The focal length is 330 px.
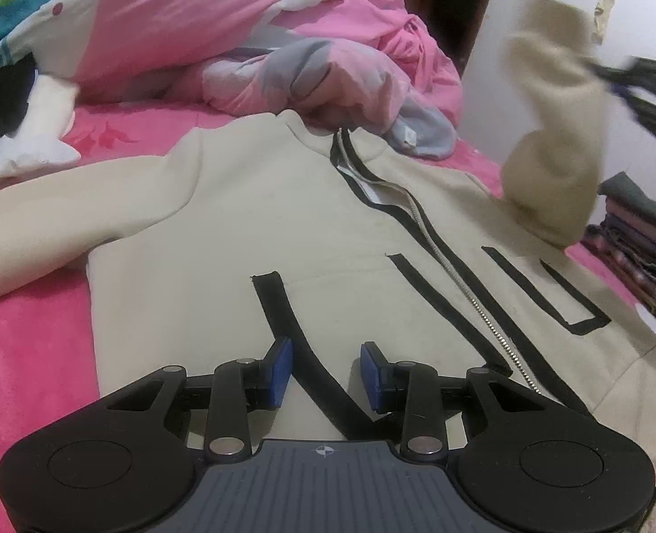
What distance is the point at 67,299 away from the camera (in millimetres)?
134

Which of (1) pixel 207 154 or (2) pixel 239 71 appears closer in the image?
(1) pixel 207 154

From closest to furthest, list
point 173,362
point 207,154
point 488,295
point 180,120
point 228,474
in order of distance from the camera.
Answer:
point 228,474, point 173,362, point 488,295, point 207,154, point 180,120

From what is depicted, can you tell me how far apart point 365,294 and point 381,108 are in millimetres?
392

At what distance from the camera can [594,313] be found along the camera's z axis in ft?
0.821

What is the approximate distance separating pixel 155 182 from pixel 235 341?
15.7cm

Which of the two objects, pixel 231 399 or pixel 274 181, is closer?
pixel 231 399

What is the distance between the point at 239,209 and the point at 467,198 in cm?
28.7

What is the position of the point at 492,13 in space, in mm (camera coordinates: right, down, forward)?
(1018, -1575, 1451)

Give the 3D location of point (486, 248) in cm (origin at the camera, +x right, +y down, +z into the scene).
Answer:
(14.9, -1.7, 29.1)

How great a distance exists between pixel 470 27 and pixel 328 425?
241.6 cm

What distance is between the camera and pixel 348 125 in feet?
1.697

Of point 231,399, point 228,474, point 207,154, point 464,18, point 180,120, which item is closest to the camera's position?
point 228,474

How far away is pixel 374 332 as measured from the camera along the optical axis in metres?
0.176

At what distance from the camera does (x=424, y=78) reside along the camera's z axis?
2.768ft

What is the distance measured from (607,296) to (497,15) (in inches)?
81.20

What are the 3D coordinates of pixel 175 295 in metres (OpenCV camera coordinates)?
(-0.071, 0.013, 0.146)

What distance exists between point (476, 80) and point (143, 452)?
2.224m

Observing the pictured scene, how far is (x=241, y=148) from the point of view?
30.2 centimetres

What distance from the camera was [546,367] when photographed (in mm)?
178

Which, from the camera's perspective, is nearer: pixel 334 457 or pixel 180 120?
pixel 334 457

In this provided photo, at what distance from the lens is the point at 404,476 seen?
5.2cm

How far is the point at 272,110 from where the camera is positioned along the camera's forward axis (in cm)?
47.8
